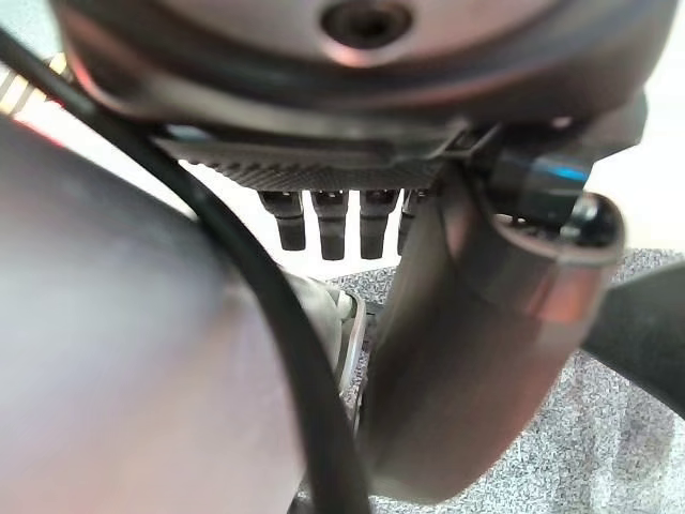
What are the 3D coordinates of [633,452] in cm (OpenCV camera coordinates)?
(42.2, 27.8, 49.6)

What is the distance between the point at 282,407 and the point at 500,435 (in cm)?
6.8

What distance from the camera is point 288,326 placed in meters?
0.072

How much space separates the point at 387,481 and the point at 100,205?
0.319ft

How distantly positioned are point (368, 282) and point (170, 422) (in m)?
0.439

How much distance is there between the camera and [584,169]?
54 mm

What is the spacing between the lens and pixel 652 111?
54.5 cm

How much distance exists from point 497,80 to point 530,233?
25 millimetres

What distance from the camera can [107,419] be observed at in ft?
0.207

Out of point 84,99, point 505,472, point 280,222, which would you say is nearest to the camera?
point 84,99

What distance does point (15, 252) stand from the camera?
0.057 metres

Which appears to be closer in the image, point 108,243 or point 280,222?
point 108,243

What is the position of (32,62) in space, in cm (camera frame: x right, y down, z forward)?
(-7.0, -4.5, 6.7)

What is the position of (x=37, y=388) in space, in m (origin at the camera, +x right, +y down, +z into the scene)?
(-0.056, 0.020, 0.055)

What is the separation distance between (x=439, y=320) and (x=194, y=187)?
6.1cm

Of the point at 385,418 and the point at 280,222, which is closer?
the point at 385,418

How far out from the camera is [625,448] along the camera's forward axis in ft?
1.626

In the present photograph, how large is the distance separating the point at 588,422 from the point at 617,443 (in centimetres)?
5.6

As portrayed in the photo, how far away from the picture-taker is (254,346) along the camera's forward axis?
94 mm

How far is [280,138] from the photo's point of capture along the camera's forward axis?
0.194ft

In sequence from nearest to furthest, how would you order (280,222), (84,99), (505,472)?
(84,99), (280,222), (505,472)

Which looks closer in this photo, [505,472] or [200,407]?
[200,407]

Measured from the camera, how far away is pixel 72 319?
0.061 m
